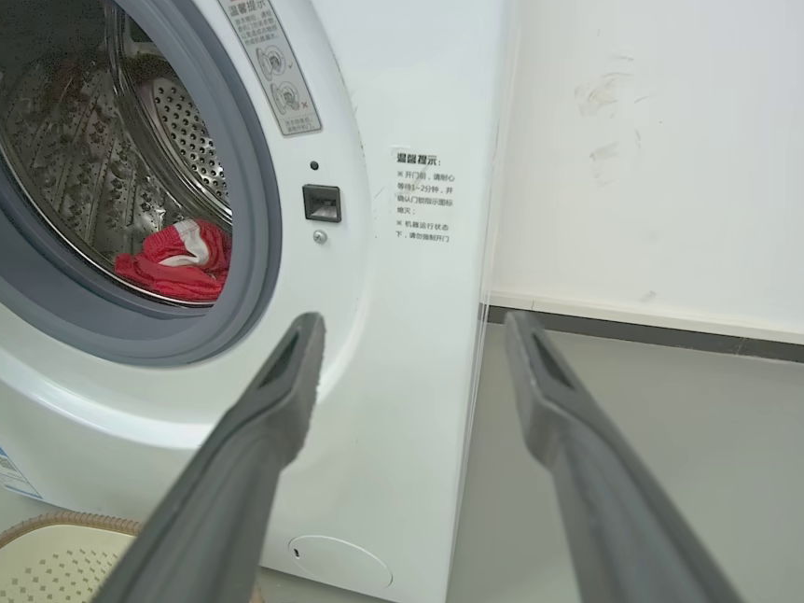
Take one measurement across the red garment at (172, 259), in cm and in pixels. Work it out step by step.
Actual span ~ 8.0 cm
Edge pixels: (164, 295), (181, 222)
Apparent span = sqrt((181 - 164)**2 + (295 - 222)**2) = 75 px
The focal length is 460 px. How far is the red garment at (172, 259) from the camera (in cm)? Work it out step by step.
Depth = focal length * actual span / apparent span = 460 * 8.0 / 75 = 49.1 cm
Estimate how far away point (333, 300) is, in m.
0.31
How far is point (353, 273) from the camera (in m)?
0.29
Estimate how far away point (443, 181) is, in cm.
23.2
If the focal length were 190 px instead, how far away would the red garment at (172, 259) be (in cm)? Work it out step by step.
Depth = focal length * actual span / apparent span = 190 * 8.0 / 75 = 20.3 cm
